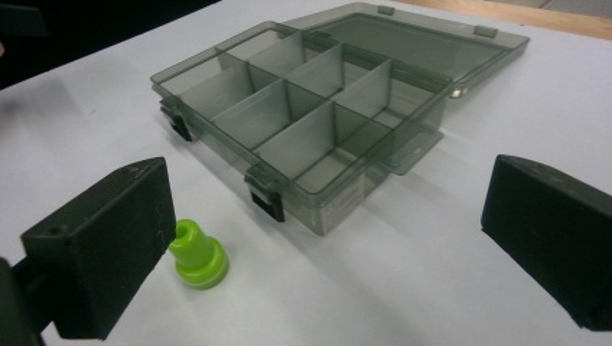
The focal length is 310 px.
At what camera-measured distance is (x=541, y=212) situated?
66mm

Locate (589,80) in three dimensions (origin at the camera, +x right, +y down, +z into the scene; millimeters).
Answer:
(226, -74, 249)

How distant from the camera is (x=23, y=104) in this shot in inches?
13.50

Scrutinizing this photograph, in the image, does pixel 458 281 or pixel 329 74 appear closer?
pixel 458 281

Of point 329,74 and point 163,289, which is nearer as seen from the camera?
point 163,289

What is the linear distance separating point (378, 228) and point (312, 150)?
0.07m

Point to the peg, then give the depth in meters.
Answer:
[197, 254], 0.155 meters

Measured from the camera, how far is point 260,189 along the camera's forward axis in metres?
0.17

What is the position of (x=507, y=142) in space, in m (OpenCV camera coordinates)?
(0.140, -0.021, 0.216)

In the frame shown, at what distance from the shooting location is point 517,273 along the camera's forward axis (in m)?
0.15

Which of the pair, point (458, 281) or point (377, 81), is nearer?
point (458, 281)

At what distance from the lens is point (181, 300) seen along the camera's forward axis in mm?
166

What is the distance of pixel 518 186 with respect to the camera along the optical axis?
0.233 ft

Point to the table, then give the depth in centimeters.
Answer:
[403, 287], 15.6 centimeters

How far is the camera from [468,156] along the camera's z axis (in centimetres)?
21.1

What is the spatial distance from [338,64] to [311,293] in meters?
0.18

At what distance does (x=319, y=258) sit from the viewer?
6.78 inches

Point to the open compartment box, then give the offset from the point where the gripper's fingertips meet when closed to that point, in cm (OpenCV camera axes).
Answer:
[303, 123], offset (-1.0, -3.7, 8.0)

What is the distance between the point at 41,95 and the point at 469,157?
17.33 inches

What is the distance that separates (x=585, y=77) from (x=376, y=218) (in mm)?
221
